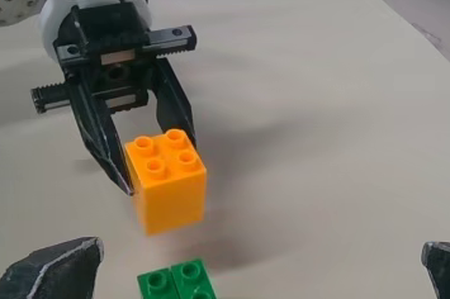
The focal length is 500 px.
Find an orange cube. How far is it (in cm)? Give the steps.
Pixel: (169, 174)
Endpoints: (158, 136), (179, 226)
Apparent size = sqrt((179 - 158)^2 + (226 - 136)^2) = 92 px
Physical size: about 4.5 cm
Depth = focal length * physical size / apparent size = 500 * 4.5 / 92 = 24.5 cm
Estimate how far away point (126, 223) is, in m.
0.28
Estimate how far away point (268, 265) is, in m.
0.27
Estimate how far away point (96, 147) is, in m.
0.25
